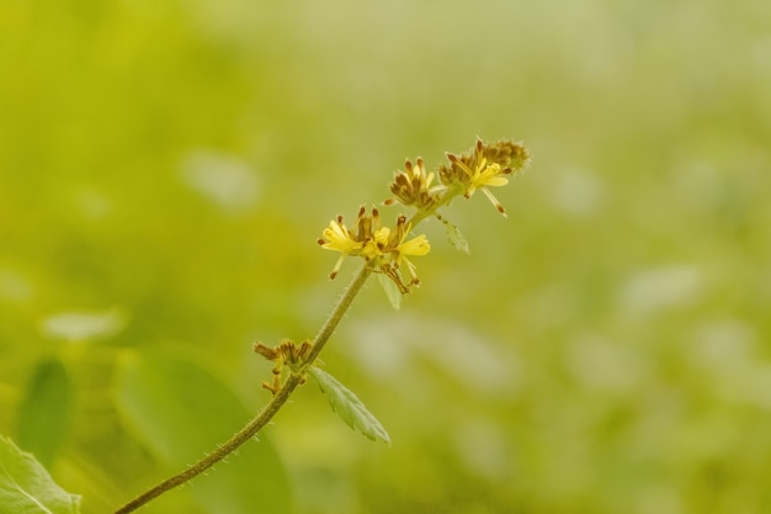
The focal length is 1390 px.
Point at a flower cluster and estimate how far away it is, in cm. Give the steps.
Location: (426, 206)
Endpoints: (330, 275), (520, 144)
Apparent span = sqrt((520 - 330)^2 + (275 - 144)^2) = 231 px
Actual span ≈ 5.1 cm
Depth = focal length * actual span / apparent span = 1390 * 5.1 / 231 = 30.7 cm
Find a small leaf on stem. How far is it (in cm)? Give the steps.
Location: (349, 406)
Endpoints: (309, 367), (389, 444)
Apparent span = sqrt((389 - 309)^2 + (444 - 367)^2) = 111 px
Actual span ≈ 2.4 cm
Depth = focal length * actual span / apparent span = 1390 * 2.4 / 111 = 30.1 cm
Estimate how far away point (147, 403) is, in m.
0.418
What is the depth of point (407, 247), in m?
0.298
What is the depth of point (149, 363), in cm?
42.3
